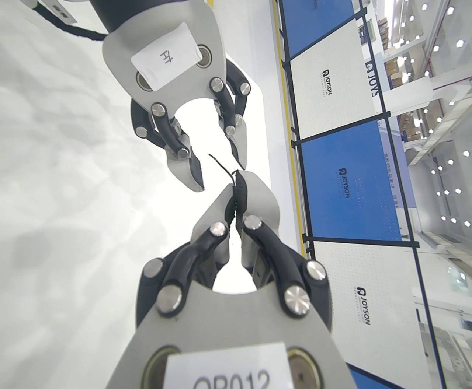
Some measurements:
please estimate depth for the white label near 174,53 Answer: roughly 0.100 m
The white label near 174,53 — real length? Answer: roughly 0.039 m
